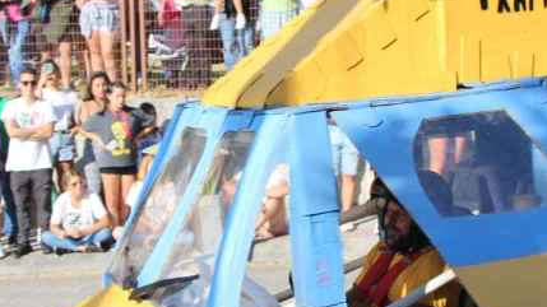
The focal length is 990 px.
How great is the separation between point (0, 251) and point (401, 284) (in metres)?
7.56

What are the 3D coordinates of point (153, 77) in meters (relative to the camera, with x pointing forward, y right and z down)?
(13.36, -1.60, -1.03)

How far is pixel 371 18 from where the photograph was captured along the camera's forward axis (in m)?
4.47

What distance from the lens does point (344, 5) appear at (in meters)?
4.84

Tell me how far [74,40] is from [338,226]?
10029 millimetres

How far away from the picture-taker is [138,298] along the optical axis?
433 centimetres

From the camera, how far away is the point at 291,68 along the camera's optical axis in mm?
4312

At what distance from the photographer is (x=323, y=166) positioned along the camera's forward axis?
4.14 metres

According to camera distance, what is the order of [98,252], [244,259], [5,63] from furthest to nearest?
[5,63], [98,252], [244,259]

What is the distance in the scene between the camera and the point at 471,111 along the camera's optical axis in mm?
4407

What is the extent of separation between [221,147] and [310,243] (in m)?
0.64

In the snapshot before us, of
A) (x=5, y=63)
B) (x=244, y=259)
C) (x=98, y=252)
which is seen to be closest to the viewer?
(x=244, y=259)

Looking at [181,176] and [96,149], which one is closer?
[181,176]

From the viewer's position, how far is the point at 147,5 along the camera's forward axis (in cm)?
1314

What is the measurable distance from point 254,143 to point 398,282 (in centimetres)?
139

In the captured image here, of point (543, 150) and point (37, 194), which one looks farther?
point (37, 194)

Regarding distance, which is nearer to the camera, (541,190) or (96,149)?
(541,190)

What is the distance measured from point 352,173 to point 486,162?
205cm

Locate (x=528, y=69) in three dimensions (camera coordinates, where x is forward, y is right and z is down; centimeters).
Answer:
(482, 125, -41)

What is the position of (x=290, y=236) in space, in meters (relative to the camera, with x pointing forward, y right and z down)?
(4.11, 0.07, 0.34)

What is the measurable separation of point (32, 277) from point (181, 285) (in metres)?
7.09

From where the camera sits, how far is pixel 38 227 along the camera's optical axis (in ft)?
38.7

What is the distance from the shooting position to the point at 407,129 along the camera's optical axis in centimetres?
425
